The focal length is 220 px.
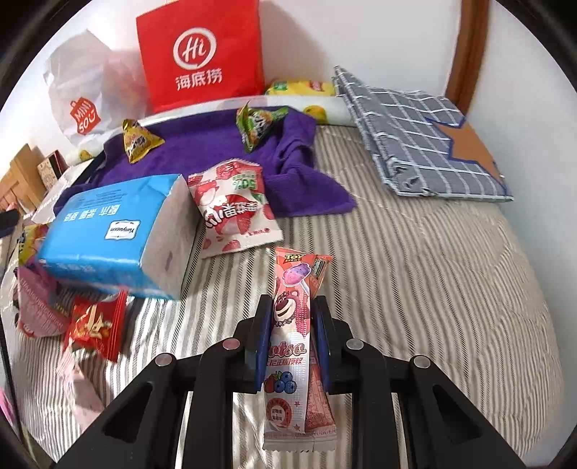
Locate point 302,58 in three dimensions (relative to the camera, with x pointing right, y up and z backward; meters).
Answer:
(0.018, 0.393, -0.347)

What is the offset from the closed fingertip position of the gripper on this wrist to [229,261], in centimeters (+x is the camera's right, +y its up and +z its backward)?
(-5.0, 2.5, -3.7)

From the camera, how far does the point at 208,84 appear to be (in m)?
0.299

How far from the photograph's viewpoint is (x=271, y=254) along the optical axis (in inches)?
6.72

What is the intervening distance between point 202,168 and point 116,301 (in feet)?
0.597

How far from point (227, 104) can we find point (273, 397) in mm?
373

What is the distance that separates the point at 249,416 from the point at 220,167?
0.175 m

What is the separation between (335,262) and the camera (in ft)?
0.548

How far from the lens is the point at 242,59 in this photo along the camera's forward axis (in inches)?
10.47

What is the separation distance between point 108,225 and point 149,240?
0.137ft

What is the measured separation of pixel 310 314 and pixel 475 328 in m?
0.149

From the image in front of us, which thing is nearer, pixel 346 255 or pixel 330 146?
pixel 346 255

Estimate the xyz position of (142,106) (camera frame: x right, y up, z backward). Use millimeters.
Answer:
(-318, 294, -319)

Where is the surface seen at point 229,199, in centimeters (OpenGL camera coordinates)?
(-4.6, 3.4, -15.6)

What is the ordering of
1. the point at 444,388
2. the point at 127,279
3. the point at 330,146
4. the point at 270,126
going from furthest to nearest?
1. the point at 330,146
2. the point at 270,126
3. the point at 127,279
4. the point at 444,388

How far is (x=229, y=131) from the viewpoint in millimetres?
295

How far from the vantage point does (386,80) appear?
1.229 feet

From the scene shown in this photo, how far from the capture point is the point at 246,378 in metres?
0.064

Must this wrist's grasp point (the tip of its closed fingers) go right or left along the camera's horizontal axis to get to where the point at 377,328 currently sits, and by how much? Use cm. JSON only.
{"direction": "right", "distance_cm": 5.6}

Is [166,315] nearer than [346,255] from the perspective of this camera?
Yes

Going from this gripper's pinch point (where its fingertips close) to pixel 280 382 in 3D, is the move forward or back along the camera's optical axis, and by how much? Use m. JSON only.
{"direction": "back", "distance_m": 0.050}

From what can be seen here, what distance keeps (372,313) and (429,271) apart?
68 mm

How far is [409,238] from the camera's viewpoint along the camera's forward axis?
0.601 feet

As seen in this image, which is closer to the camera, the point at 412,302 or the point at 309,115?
the point at 412,302

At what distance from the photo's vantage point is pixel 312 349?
0.089 m

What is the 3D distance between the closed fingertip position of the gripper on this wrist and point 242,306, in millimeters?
39

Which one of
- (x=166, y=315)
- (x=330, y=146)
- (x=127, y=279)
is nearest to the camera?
(x=127, y=279)
